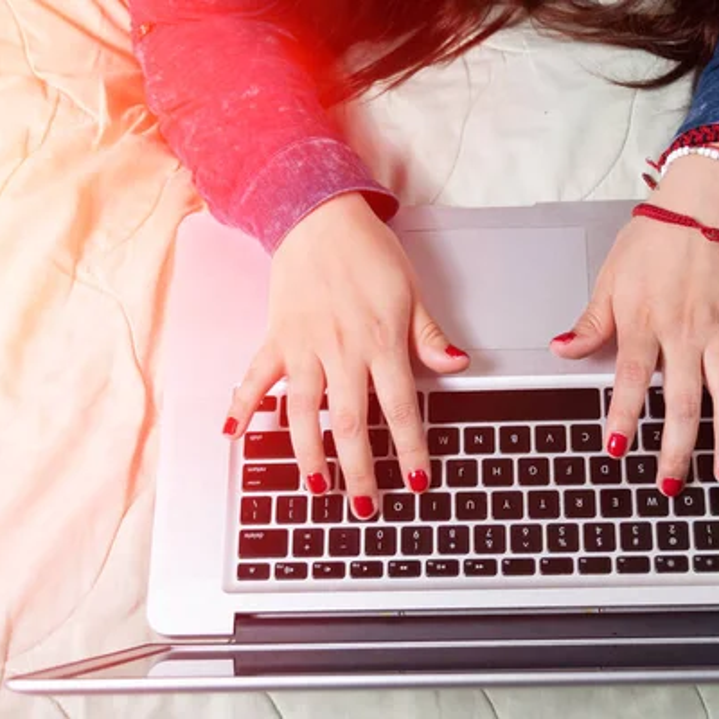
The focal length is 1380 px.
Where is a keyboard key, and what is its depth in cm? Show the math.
Pixel: (513, 407)
Endpoints: (428, 408), (599, 403)
Size in the image = sqrt((599 - 428)^2 + (408 - 403)^2) = 171 px
True size: about 8.9 cm
Distance from the camera = focal length * true size / size in the image = 1380 * 8.9 / 171 = 71.8 cm
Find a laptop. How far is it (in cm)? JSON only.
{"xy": [498, 495], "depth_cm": 70.8}
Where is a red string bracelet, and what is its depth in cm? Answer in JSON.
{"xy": [701, 229], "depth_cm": 73.4}
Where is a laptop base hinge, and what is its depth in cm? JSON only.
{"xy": [504, 626], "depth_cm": 69.6}
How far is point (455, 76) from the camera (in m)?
0.835
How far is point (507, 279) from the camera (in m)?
0.749
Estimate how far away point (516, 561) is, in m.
0.701
